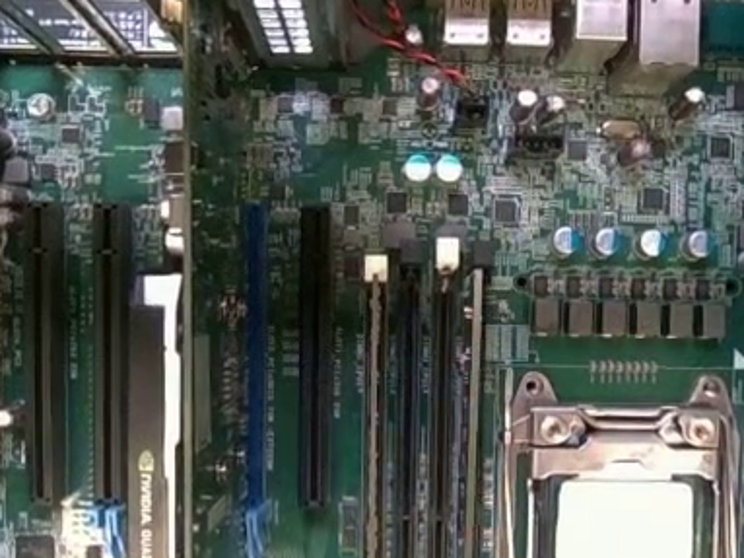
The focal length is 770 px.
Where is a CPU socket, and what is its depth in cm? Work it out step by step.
Position in the image: (620, 496)
Edges: (506, 527), (737, 532)
Apparent size = √((737 - 506)² + (532 - 527)²) = 231 px
Physical size ≈ 7.4 cm
Depth = focal length × physical size / apparent size = 770 × 7.4 / 231 = 24.7 cm
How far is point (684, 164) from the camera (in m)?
0.24
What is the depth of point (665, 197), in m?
0.24
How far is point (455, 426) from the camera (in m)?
0.24
